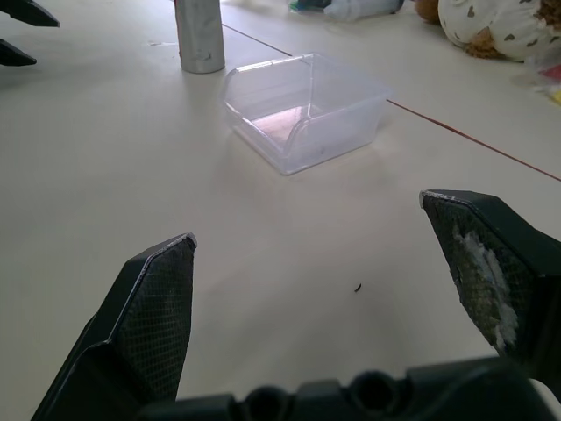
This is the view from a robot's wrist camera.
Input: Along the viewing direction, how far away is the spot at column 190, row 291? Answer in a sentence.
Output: The depth at the spot at column 190, row 291 is 9.5 cm.
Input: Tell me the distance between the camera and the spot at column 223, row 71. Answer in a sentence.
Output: The spot at column 223, row 71 appears at a camera distance of 36.5 cm.
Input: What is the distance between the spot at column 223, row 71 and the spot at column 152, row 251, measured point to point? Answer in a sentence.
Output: Measured in 3D, the distance from the spot at column 223, row 71 to the spot at column 152, row 251 is 32.3 cm.
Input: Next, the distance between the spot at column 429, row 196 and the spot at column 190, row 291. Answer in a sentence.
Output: The spot at column 429, row 196 and the spot at column 190, row 291 are 7.2 cm apart.
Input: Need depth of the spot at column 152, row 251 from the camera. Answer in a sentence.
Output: In camera coordinates, the spot at column 152, row 251 has a depth of 8.4 cm.
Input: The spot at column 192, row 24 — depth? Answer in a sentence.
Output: The distance from the camera to the spot at column 192, row 24 is 33.0 cm.
